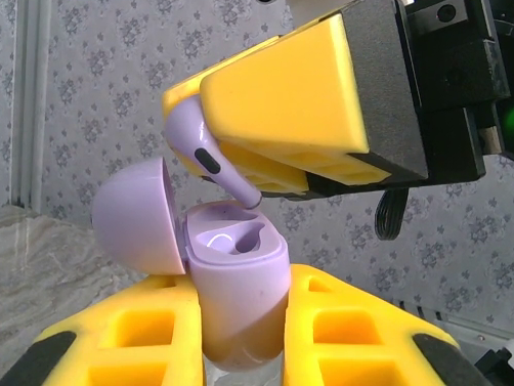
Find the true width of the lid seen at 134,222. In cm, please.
1.7cm

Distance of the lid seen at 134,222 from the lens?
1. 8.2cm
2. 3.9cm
1

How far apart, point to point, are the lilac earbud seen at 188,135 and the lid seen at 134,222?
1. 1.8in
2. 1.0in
2

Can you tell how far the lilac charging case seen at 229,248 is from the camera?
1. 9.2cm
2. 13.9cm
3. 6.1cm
1

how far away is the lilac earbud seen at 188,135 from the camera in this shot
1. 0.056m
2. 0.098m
2

